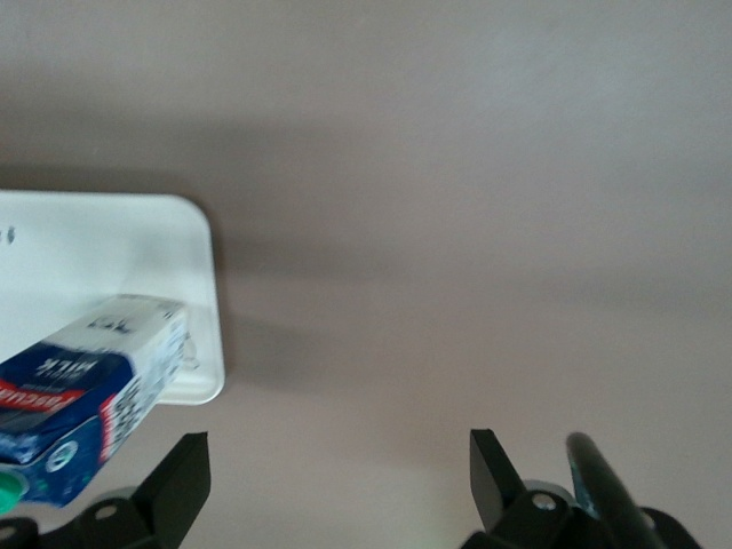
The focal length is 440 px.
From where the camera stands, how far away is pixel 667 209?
1.253 ft

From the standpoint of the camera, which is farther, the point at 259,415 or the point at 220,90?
the point at 259,415

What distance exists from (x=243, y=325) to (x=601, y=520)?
0.382 meters

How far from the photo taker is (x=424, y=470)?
1.625 ft

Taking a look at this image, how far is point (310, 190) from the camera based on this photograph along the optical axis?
15.28 inches

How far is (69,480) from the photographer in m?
0.274

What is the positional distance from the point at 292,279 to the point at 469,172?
188 mm

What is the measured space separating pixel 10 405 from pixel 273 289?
212mm

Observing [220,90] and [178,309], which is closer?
[220,90]

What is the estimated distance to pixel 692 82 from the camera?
1.135 ft

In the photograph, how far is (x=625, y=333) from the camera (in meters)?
0.426

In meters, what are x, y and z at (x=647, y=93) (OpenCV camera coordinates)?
(0.223, -0.146, 0.350)

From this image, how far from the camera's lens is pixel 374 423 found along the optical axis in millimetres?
475

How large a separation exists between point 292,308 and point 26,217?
0.843 feet

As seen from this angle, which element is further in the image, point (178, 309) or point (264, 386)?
point (264, 386)

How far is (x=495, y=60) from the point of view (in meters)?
0.346

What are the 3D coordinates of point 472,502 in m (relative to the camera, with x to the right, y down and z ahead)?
(0.121, 0.263, 0.510)

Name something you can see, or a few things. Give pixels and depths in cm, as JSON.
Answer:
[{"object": "milk", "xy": [93, 400], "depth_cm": 28.4}]
